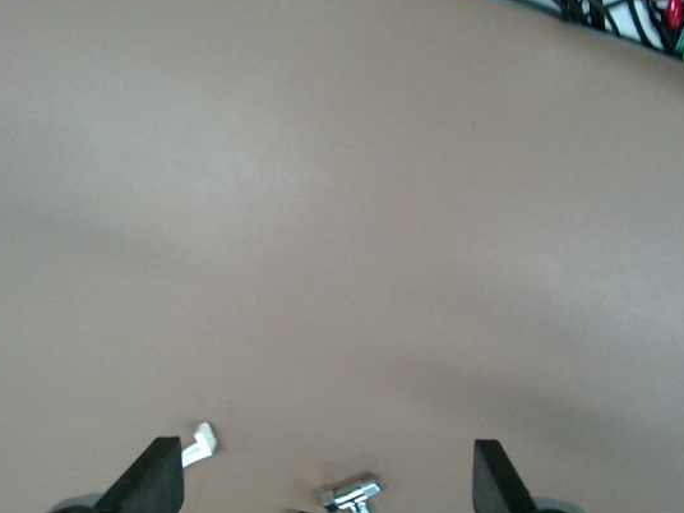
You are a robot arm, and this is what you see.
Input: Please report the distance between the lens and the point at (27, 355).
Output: 52 centimetres
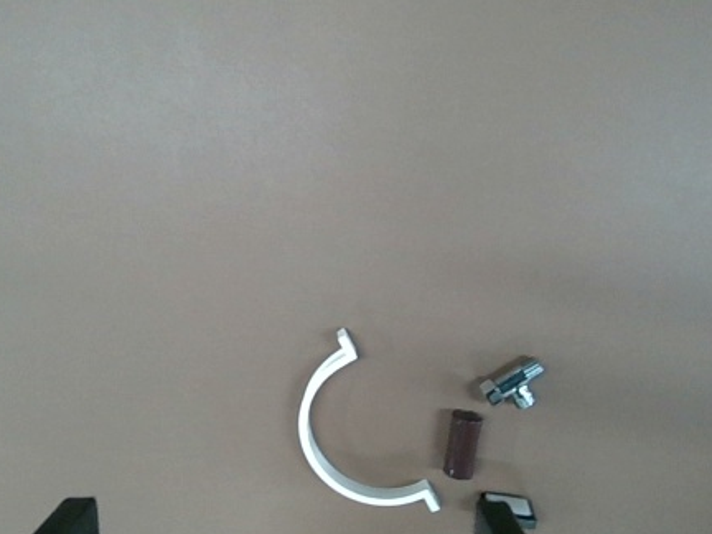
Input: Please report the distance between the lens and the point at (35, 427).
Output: 64 centimetres
